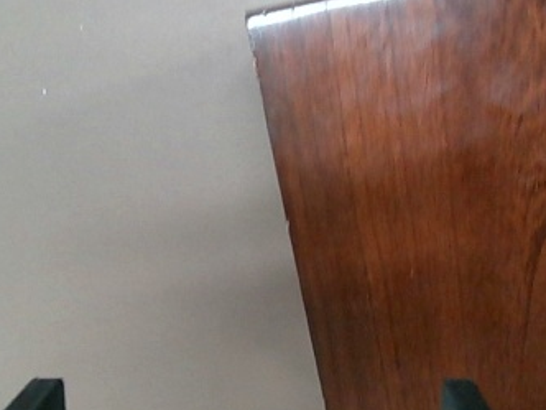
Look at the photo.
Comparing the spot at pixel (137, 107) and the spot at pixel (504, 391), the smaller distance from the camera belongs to the spot at pixel (504, 391).
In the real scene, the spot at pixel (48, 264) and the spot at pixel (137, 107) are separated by 163 mm, point to point.
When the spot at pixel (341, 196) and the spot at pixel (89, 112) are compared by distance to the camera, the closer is the spot at pixel (341, 196).
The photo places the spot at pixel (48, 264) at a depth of 578 mm.
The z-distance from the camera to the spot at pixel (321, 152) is 332 mm.
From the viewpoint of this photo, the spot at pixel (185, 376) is 595 mm away.
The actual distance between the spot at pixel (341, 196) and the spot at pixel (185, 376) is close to 325 mm.
